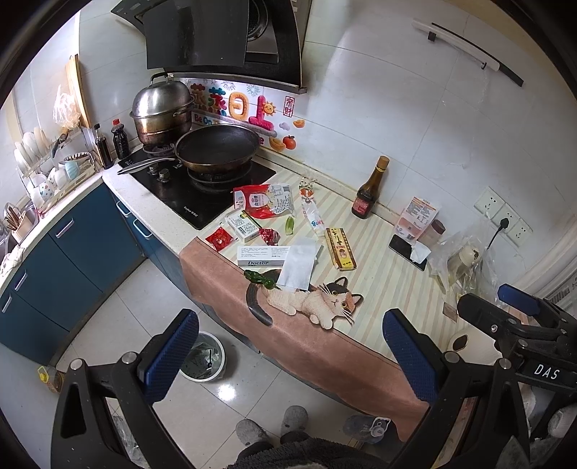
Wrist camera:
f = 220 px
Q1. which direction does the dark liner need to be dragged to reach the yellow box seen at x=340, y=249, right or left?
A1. right

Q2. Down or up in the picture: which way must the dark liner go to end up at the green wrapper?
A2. up

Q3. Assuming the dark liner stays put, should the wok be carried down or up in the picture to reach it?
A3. down

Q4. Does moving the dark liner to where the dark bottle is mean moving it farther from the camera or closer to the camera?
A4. closer

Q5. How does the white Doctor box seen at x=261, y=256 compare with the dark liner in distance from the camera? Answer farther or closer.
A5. closer

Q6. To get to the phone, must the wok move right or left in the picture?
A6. right

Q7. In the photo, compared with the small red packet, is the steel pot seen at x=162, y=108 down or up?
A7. up

